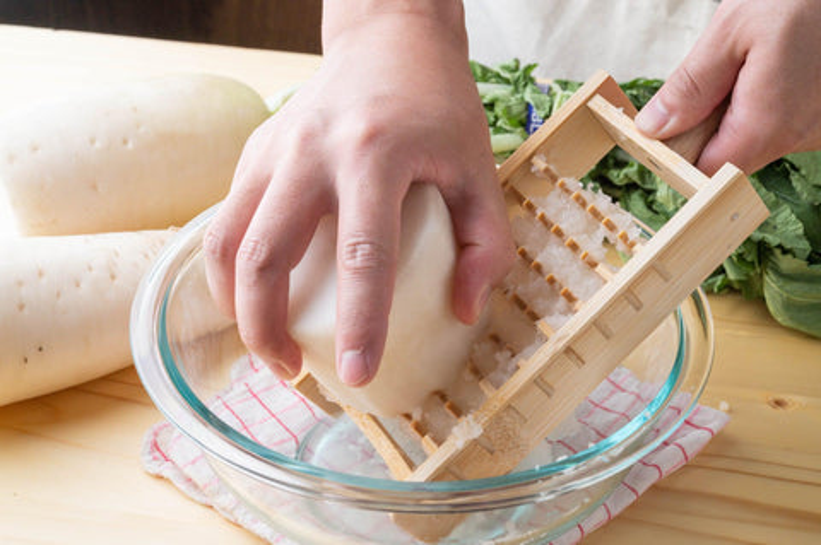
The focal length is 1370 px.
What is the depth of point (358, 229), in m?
0.549
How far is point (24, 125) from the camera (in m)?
0.848
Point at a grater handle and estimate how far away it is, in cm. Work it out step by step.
Location: (696, 135)
Opposite edges: (676, 152), (726, 110)
Size in the image = √((726 − 676)² + (152 − 110)²) = 65 px
True size ≈ 3.1 cm
Distance from the camera = focal length × true size / size in the image = 1370 × 3.1 / 65 = 65.3 cm
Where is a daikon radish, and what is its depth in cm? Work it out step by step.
Location: (409, 320)
Opposite edges: (360, 409), (428, 187)
Size in the image = √((428 − 360)² + (409 − 187)²) = 232 px
True size ≈ 10.0 cm
Distance from the camera = focal length × true size / size in the image = 1370 × 10.0 / 232 = 59.1 cm
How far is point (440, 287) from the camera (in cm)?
59.0
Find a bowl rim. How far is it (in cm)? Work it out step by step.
Location: (356, 486)
Opposite edges: (141, 378), (643, 455)
Size in the image = √((643 − 141)² + (455 − 378)²) = 508 px
True size ≈ 21.0 cm
Distance from the camera = focal length × true size / size in the image = 1370 × 21.0 / 508 = 56.6 cm
